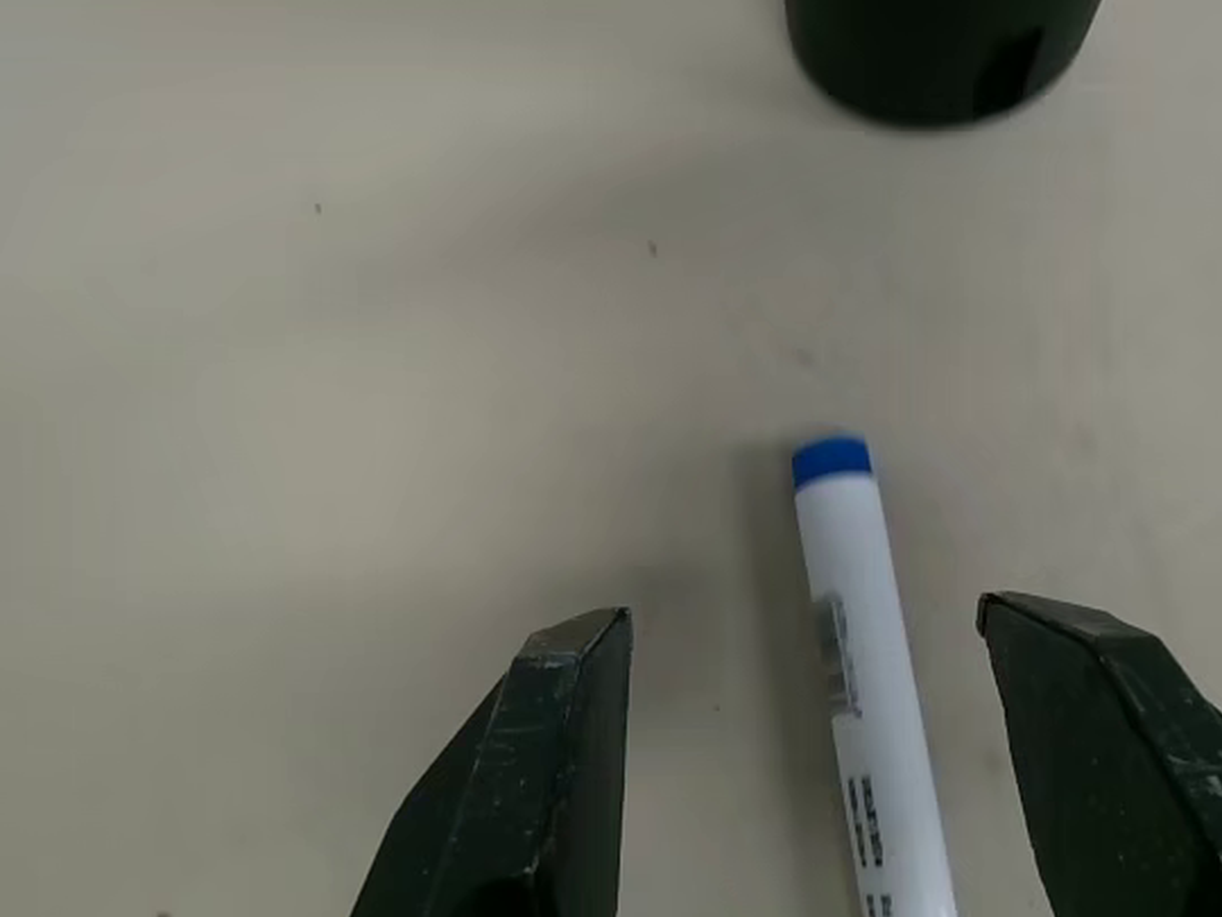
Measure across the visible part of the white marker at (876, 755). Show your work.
Real size ≈ 1.3 cm
Edges: (837, 762), (924, 747)
Size in the image = √((924 - 837)² + (762 - 747)²) = 88 px
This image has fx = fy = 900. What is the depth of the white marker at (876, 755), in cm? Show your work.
Depth = focal length · real size / size in the image = 900 · 1.3 / 88 = 13.3 cm
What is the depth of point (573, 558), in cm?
15.2
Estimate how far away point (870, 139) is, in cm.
16.9
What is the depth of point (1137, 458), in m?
0.149
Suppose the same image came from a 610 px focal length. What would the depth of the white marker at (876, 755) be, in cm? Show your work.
Depth = focal length · real size / size in the image = 610 · 1.3 / 88 = 9.0 cm
